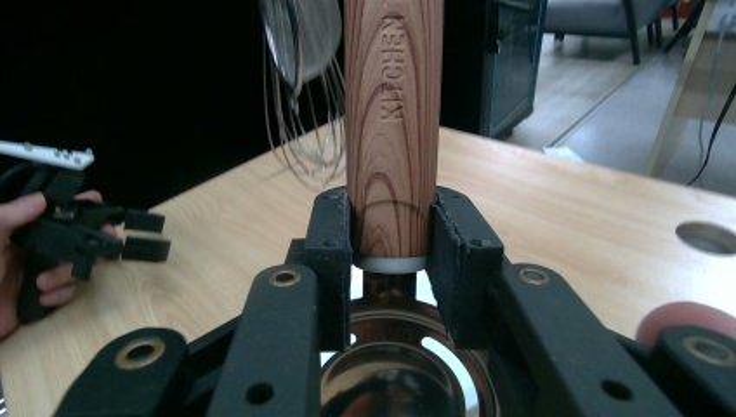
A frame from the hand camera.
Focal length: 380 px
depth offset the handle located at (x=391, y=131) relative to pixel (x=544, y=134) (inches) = -71.9
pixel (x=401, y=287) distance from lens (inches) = 3.9
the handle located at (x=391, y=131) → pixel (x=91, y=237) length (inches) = 13.7
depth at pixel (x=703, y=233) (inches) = 13.9
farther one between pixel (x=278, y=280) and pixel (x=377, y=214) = pixel (x=377, y=214)
